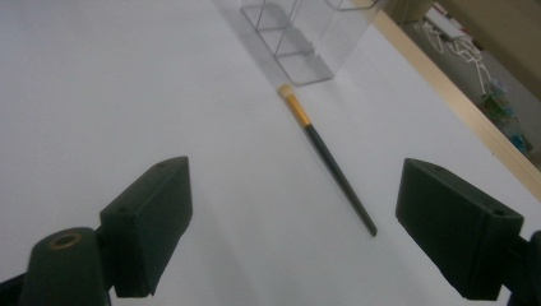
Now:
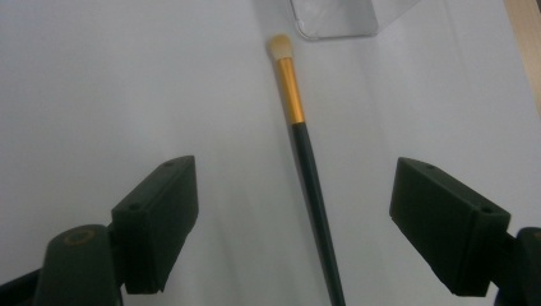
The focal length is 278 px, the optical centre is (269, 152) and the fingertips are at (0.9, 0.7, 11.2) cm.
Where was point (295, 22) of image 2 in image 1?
[288, 78]
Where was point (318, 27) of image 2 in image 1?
[301, 77]
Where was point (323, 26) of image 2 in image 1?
[303, 76]
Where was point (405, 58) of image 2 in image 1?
[354, 87]
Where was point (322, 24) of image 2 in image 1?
[302, 76]
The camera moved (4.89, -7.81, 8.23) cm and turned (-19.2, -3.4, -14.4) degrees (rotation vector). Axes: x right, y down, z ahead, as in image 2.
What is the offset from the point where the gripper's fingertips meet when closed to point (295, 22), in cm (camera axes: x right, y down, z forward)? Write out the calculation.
Same point in image 1: (288, 78)
Lens distortion: small
Without the rotation = (288, 78) rotated by (19.2, 3.4, 14.4) degrees = (343, -25)
Parallax in x = 343 - 295 = 48 px
Pixels from centre = 343 - 269 = 74 px
Depth = (focal length * move right - pixels from centre * move ahead) / parallax = (278 * 4.89 - 74 * 8.23) / 48 = (1359.42 - 609.02) / 48 = 750.4 / 48 = 15.6 cm
Right of the camera = (x - centre x) * depth / focal length = (295 - 269) * 15.6 / 278 = 1.5 cm
Down from the camera = (y - centre y) * depth / focal length = (22 - 152) * 15.6 / 278 = -7.3 cm
Offset = (right, down, depth) - fingertips = (1.5, -7.3, 15.6) - (0.9, 0.7, 11.2) = (0.6, -8.0, 4.4) cm
Would the fingertips close on that exact spot? no
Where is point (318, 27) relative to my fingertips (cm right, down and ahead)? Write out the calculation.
Same point in image 1: (301, 77)
Lens distortion: small
Without the rotation = (301, 77) rotated by (19.2, 3.4, 14.4) degrees = (358, -23)
Parallax in y = -23 - 27 = -50 px
Pixels from centre = -23 - 152 = -175 px
Depth = (focal length * move down - pixels from centre * move ahead) / parallax = (278 * (-7.81) - (-175) * 8.23) / (-50) = (-2171.18 - (-1440.25)) / (-50) = -730.93 / (-50) = 14.6 cm
Right of the camera = (x - centre x) * depth / focal length = (318 - 269) * 14.6 / 278 = 2.6 cm
Down from the camera = (y - centre y) * depth / focal length = (27 - 152) * 14.6 / 278 = -6.6 cm
Offset = (right, down, depth) - fingertips = (2.6, -6.6, 14.6) - (0.9, 0.7, 11.2) = (1.7, -7.3, 3.4) cm
Would the fingertips close on that exact spot? no
